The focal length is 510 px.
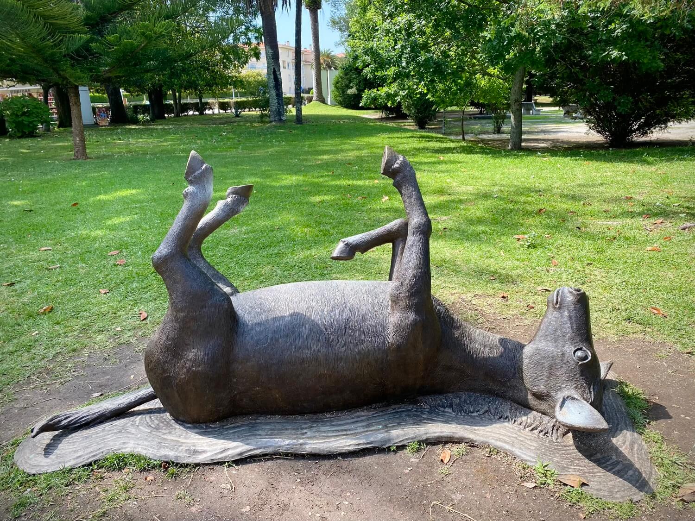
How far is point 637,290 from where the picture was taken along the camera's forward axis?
478 centimetres

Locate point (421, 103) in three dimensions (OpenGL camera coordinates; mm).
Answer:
(2636, 5619, -18047)

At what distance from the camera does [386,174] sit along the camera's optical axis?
3.08 meters

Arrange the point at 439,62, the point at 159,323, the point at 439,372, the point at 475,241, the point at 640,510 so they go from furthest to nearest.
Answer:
the point at 439,62
the point at 475,241
the point at 159,323
the point at 439,372
the point at 640,510

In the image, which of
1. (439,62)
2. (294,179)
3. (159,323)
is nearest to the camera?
(159,323)

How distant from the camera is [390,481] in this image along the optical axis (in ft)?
8.13

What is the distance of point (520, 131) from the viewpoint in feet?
45.7

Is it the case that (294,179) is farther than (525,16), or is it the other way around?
(294,179)

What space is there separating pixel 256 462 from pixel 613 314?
3.30 metres

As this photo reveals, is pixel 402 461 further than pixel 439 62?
No

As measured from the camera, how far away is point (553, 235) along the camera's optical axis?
6.45m

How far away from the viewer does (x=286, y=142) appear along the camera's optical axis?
1698cm

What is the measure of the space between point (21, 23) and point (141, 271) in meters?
8.19

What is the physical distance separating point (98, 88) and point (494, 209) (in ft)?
97.4

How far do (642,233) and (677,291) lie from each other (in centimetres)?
189

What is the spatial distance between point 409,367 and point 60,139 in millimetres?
20822

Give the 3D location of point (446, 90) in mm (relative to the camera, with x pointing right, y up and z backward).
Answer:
(2683, 4590, -13656)

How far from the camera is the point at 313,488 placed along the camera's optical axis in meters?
2.46

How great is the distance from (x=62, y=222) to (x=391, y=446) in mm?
6911

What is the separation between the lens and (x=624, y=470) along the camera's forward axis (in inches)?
98.4

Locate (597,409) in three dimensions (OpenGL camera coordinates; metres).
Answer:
(1.26, -0.76, -2.56)

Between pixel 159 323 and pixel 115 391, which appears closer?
pixel 115 391

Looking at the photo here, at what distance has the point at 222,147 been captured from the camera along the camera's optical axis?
16062mm
